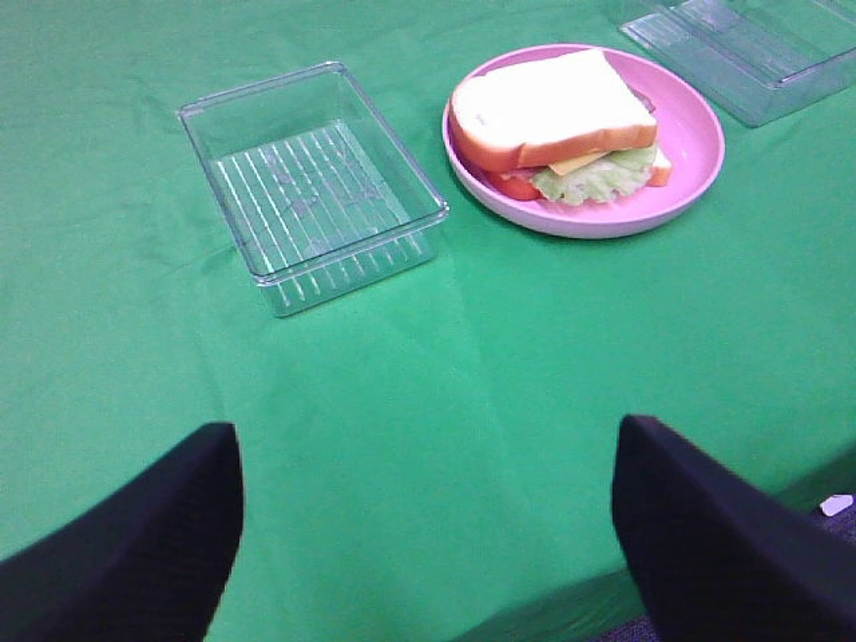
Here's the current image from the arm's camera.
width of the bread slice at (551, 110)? 0.133 meters
